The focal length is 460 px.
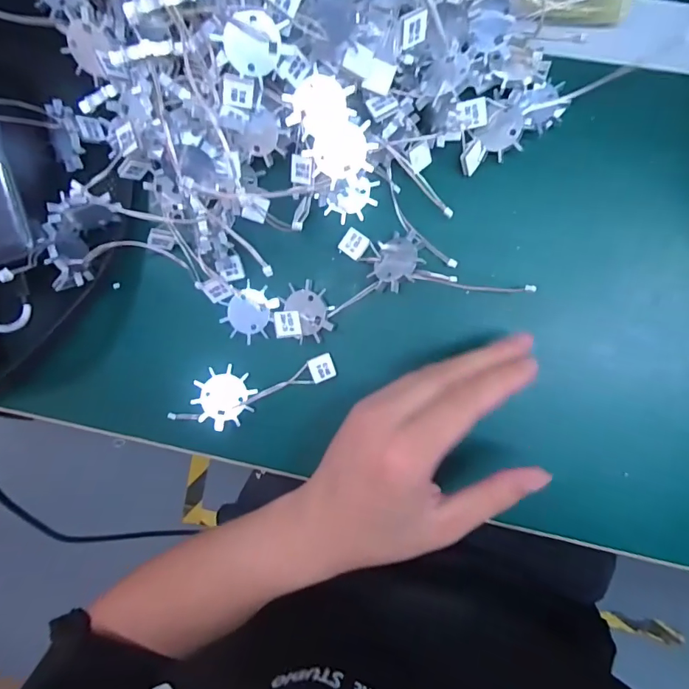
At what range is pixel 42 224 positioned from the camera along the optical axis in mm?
284

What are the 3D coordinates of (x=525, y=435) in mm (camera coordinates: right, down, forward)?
(116, 58, 292)

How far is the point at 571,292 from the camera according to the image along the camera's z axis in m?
0.287

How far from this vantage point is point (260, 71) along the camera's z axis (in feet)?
0.779

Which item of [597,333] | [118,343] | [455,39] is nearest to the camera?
[455,39]

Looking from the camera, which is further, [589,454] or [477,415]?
[589,454]

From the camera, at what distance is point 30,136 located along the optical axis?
0.295 meters

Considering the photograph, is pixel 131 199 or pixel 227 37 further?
pixel 131 199

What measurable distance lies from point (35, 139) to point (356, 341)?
0.801 ft

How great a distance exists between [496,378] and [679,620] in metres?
1.155

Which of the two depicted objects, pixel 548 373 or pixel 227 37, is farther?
pixel 548 373

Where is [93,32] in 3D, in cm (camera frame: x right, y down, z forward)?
(-14.5, -18.0, 26.6)

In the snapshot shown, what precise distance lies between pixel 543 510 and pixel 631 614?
1.004 meters

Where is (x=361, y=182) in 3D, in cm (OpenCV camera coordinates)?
(1.1, -10.2, 28.8)

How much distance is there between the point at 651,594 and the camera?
1.013 metres

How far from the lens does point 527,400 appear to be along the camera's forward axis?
0.965 feet

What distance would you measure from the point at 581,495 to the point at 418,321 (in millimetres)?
151

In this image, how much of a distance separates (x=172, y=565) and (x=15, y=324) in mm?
196

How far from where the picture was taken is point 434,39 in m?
0.254

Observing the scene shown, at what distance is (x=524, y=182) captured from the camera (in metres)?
0.287

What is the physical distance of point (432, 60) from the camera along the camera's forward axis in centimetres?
26.3

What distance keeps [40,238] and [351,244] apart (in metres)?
0.187

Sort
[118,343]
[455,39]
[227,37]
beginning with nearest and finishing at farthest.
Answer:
1. [227,37]
2. [455,39]
3. [118,343]
